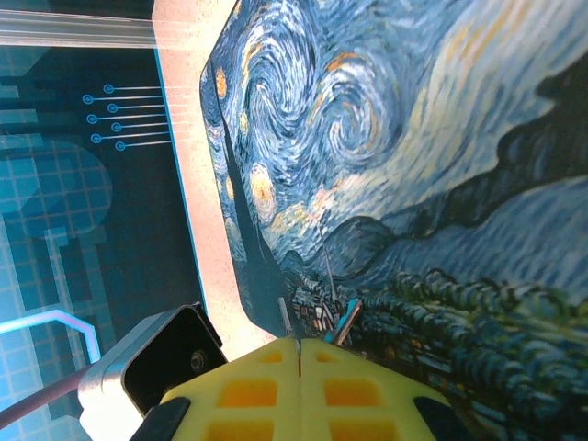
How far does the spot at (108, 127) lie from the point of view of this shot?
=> 0.685 meters
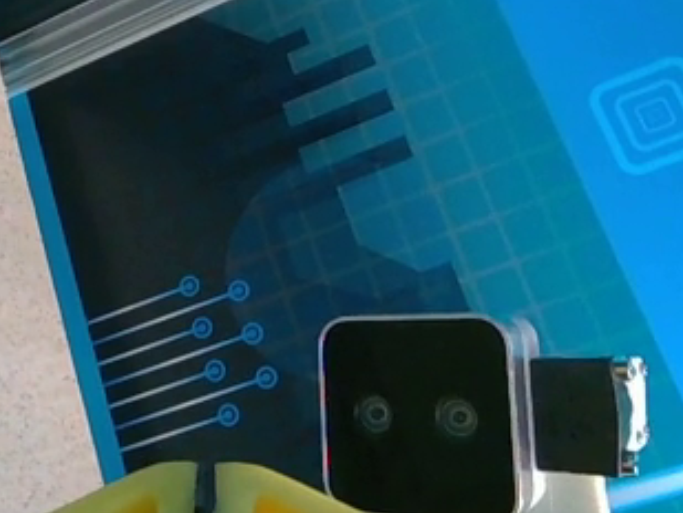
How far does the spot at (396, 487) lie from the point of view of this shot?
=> 0.188 meters
